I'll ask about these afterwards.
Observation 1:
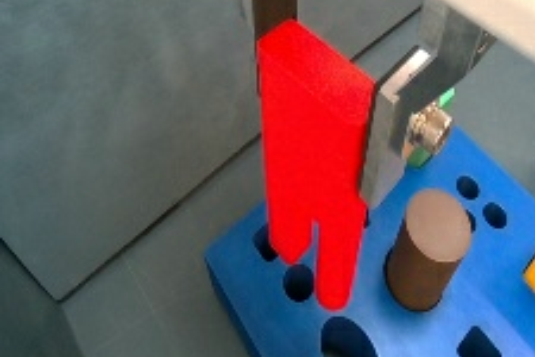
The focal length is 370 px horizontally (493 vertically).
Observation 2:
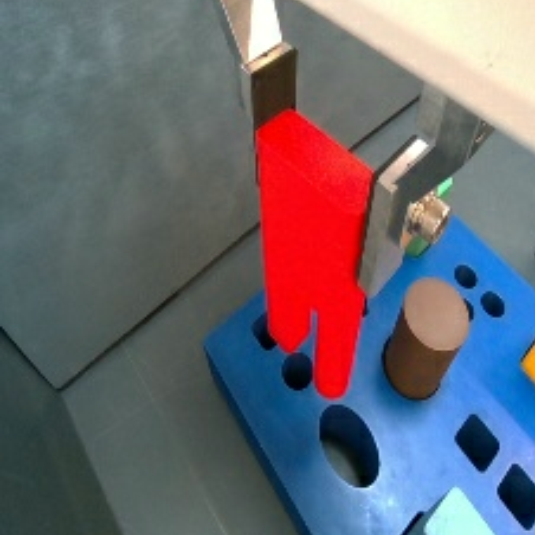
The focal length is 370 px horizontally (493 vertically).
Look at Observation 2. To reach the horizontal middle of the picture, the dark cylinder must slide left.
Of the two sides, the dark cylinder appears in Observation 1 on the right.
